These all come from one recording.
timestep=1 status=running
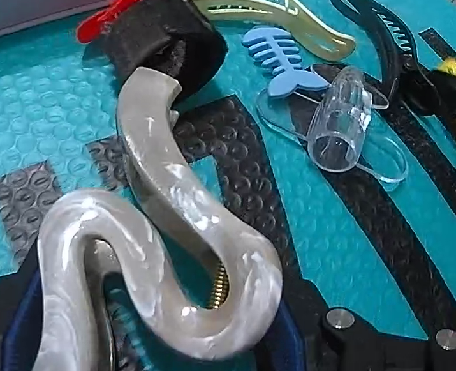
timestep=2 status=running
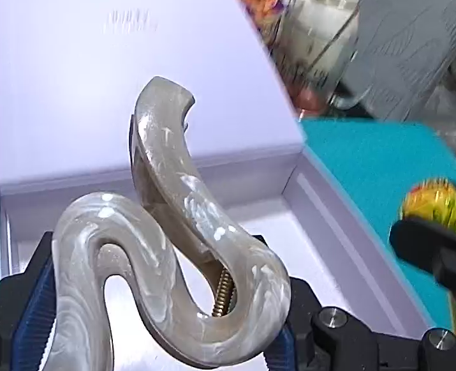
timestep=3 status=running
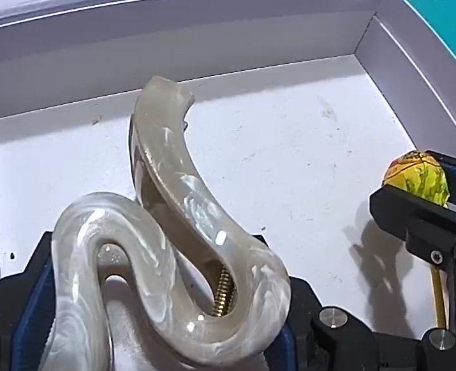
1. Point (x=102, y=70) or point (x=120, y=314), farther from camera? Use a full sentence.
Of point (x=102, y=70) and point (x=120, y=314), the one with the larger depth is point (x=102, y=70).
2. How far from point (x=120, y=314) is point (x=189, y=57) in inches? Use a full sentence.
Measured in 3D, the distance from point (x=189, y=57) to point (x=120, y=314) is 4.6 inches.
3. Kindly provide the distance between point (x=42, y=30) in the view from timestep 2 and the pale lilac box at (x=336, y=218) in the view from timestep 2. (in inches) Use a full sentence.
Point (x=42, y=30) in the view from timestep 2 and the pale lilac box at (x=336, y=218) in the view from timestep 2 sit about 10.2 inches from each other.
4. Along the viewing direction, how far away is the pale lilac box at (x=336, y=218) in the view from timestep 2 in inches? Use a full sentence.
The pale lilac box at (x=336, y=218) in the view from timestep 2 appears at a camera distance of 10.8 inches.
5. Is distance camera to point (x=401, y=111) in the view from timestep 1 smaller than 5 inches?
No.
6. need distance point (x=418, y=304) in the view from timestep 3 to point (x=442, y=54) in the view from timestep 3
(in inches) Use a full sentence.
The estimated distance from point (x=442, y=54) in the view from timestep 3 to point (x=418, y=304) in the view from timestep 3 is 4.6 inches.
